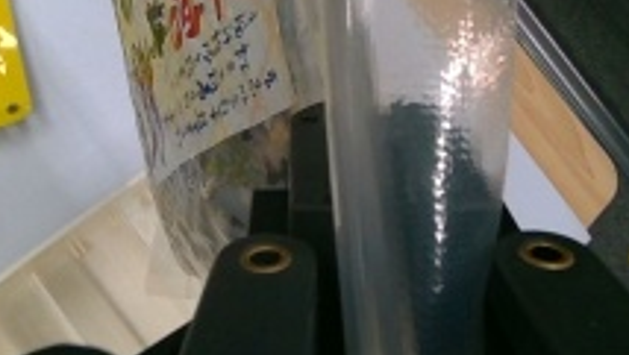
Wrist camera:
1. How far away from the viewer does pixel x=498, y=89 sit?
7.0 cm from the camera.
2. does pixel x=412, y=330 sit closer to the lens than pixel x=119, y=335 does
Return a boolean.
True
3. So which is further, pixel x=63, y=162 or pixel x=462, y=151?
My answer is pixel x=63, y=162.
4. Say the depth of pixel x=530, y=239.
Maybe 7.6 cm.
